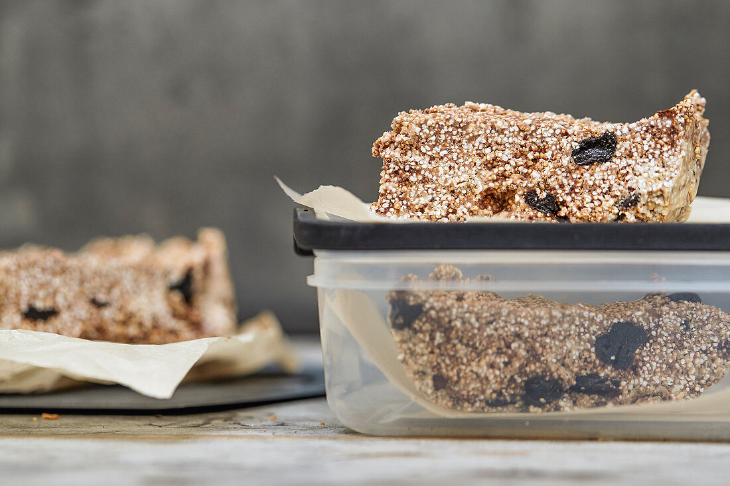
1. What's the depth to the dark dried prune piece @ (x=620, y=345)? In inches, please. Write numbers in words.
Eleven inches
